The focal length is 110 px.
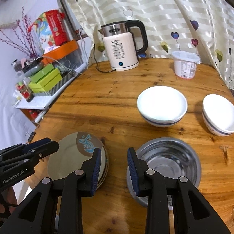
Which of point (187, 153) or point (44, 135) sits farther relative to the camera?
point (44, 135)

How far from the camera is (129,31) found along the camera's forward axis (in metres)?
0.38

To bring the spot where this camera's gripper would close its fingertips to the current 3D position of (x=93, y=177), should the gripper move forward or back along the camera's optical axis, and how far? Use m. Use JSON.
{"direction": "back", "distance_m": 0.055}

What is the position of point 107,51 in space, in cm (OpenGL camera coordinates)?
(-4.2, 30.7, -45.4)

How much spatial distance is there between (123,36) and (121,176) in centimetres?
49.0

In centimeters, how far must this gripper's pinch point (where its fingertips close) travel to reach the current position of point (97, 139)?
10.8

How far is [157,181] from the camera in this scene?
65 mm

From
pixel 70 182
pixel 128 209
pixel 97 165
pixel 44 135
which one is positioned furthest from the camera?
pixel 44 135

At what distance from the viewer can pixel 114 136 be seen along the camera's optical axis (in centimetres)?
26.4

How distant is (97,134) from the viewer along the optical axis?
0.28m

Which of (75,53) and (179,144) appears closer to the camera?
(179,144)

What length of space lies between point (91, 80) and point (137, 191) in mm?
513

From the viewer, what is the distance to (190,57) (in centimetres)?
29.6

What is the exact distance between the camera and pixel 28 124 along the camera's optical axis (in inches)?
36.51

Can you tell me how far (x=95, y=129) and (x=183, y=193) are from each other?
0.865ft

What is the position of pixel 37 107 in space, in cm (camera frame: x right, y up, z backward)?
(-45.0, 6.0, -51.1)

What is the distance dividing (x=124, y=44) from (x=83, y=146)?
0.43 meters

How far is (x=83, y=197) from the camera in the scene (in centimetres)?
17.7

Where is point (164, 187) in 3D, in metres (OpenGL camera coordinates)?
(0.032, -0.046, -0.058)

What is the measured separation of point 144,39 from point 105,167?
51.3 cm

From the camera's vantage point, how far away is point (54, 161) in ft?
0.72

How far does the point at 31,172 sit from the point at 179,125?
29.8 cm

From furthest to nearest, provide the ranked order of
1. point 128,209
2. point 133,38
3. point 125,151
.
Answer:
point 133,38 → point 125,151 → point 128,209

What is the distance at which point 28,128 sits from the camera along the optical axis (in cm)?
93.3

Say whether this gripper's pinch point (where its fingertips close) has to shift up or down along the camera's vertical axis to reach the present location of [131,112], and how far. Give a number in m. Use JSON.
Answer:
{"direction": "up", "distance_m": 0.055}

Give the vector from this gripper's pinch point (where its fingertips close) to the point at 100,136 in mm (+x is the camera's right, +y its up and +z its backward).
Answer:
(-38, -7, -147)

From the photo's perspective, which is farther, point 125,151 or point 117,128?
point 117,128
